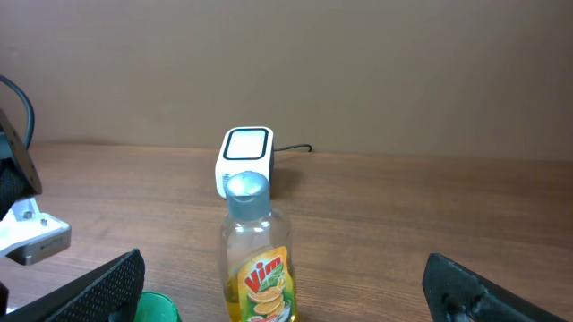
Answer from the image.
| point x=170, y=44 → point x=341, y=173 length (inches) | 18 |
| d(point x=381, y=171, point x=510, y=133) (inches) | 10 |
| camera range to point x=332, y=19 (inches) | 21 |
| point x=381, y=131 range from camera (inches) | 24 |
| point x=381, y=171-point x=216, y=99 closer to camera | point x=381, y=171 |
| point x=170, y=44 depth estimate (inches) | 24 |
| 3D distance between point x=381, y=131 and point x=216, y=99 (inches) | 14 |
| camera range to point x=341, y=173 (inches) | 22 |
